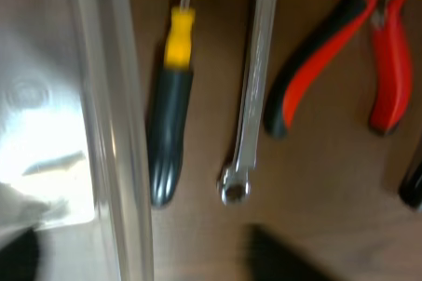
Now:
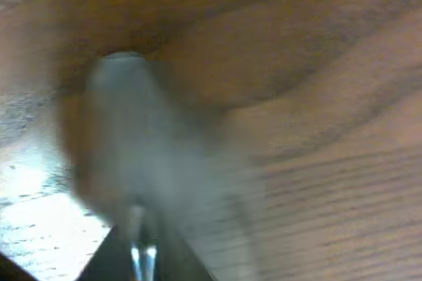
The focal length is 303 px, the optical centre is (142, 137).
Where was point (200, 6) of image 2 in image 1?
out of view
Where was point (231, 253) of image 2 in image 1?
out of view
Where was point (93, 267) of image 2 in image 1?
on the gripper
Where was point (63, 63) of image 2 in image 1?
out of view
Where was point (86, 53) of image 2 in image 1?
out of view
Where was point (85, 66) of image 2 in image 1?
out of view
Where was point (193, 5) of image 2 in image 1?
out of view
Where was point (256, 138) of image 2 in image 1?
out of view
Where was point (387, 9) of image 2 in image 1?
out of view
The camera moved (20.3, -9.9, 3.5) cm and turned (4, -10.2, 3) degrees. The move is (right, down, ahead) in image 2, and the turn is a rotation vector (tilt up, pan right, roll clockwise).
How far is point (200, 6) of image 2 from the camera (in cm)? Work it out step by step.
Same point in image 1: out of view, so can't triangulate
Depth ≈ 7.5 cm
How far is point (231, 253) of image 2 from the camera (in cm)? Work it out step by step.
Same point in image 1: out of view, so can't triangulate
Depth ≈ 10.2 cm
